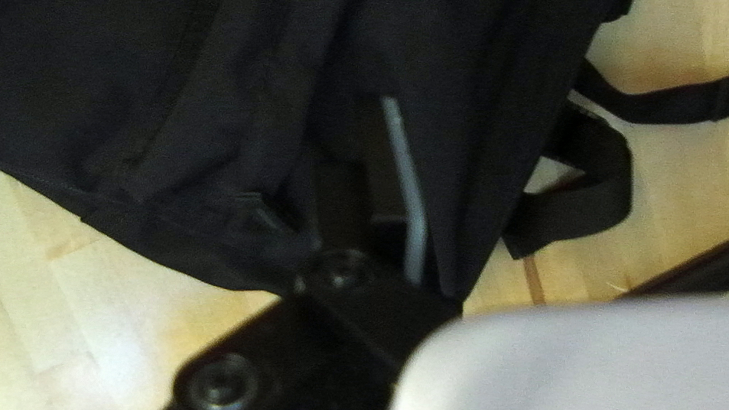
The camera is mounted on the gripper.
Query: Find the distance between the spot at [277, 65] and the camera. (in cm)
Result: 33.2 cm
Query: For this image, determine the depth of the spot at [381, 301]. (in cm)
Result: 10.3 cm
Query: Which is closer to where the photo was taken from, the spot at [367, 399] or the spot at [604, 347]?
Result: the spot at [604, 347]
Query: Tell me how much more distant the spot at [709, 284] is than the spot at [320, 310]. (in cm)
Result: 43.4 cm
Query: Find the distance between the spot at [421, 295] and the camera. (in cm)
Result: 10.4 cm
